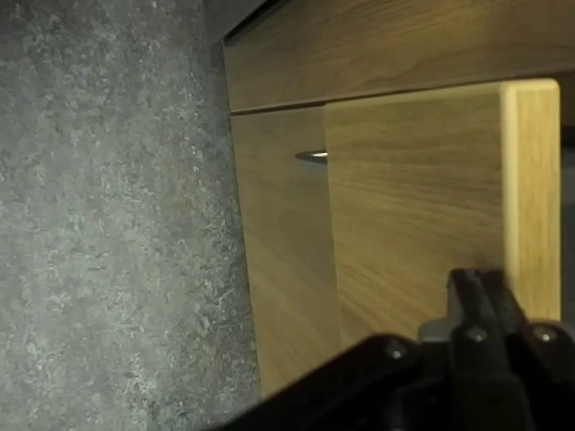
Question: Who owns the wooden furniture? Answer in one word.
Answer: Unknown

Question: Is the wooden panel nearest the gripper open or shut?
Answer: It is open.

Question: Find the distance between the point @ [418, 199] and pixel [192, 374].
Answer: 35.4 inches

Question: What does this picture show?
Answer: A black gripper is at the edge of an open wooden panel on a piece of wood-grain furniture, beside a mottled grey surface.

